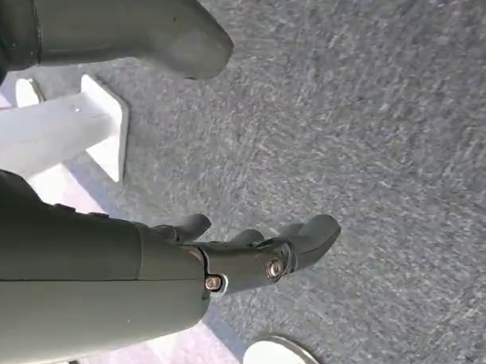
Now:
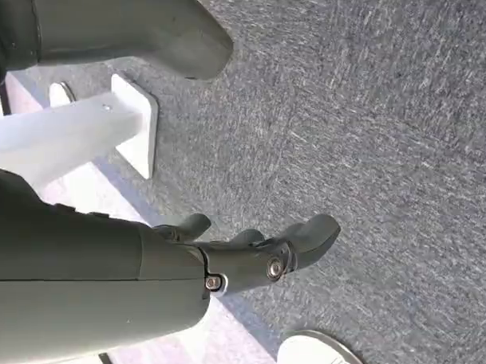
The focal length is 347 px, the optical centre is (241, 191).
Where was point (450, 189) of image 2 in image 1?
[405, 208]
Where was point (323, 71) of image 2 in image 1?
[291, 88]
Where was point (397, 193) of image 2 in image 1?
[358, 209]
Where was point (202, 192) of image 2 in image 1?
[172, 198]
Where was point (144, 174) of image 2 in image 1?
[113, 176]
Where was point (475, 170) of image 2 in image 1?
[426, 192]
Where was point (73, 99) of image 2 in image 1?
[41, 98]
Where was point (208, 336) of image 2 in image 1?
[177, 340]
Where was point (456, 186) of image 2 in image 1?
[410, 205]
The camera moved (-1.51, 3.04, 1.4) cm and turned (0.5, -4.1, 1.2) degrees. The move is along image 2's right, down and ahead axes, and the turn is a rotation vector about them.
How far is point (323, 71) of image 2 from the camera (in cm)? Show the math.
Same point in image 1: (291, 88)
Lens distortion: small
Without the rotation = (291, 88) rotated by (-0.5, 4.1, -1.2) degrees = (314, 89)
Disparity in y = 89 − 71 = 18 px
Pixels from centre = 89 − 191 = -102 px
Depth = (focal length × move down − pixels from centre × move ahead) ÷ disparity = (347 × 3.04 − (-102) × 1.4) ÷ 18 = (1054.88 − (-142.8)) ÷ 18 = 1197.68 ÷ 18 = 66.5 cm
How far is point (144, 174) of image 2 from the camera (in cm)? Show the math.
Same point in image 1: (113, 176)
Lens distortion: small
Without the rotation = (113, 176) rotated by (-0.5, 4.1, -1.2) degrees = (140, 182)
Disparity in y = 182 − 174 = 8 px, too small to triangulate
Depth ≈ 124.8 cm
